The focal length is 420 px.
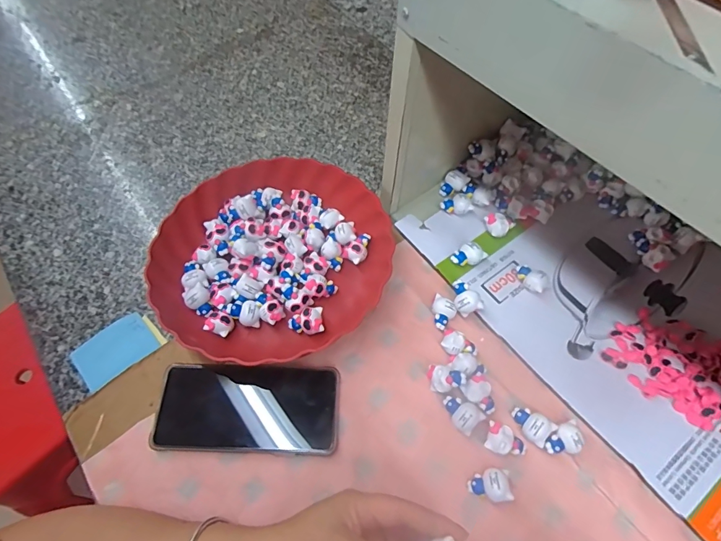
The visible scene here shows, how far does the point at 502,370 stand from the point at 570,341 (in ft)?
0.24

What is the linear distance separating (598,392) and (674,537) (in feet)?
0.39

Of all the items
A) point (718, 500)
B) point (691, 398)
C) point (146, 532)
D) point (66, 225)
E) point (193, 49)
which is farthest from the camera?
point (193, 49)

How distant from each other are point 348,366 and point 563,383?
7.88 inches

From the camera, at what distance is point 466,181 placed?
0.48 meters

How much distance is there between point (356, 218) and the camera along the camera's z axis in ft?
1.53

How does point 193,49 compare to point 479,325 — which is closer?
point 479,325

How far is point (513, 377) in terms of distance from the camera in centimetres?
39.8

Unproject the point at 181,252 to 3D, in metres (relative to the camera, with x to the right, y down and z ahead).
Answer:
(-0.190, -0.019, 0.436)

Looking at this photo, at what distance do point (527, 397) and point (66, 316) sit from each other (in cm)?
47.1

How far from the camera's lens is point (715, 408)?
1.220 feet

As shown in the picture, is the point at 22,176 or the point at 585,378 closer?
the point at 585,378

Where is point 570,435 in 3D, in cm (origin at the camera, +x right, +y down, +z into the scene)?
(18.0, 14.2, 35.9)

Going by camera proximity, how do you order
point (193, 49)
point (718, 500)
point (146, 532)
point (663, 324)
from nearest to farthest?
point (146, 532), point (718, 500), point (663, 324), point (193, 49)

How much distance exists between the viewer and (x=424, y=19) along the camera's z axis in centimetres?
27.9

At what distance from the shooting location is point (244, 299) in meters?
0.42

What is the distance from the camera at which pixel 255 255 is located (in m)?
0.44

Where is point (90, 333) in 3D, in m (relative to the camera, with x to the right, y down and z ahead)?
(-0.280, 0.065, 0.420)

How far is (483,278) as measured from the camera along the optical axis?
1.437ft

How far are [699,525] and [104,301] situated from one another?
1.902 feet

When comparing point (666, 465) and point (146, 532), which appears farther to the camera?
point (666, 465)

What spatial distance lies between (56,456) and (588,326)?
75.6cm

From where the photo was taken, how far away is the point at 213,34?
662mm
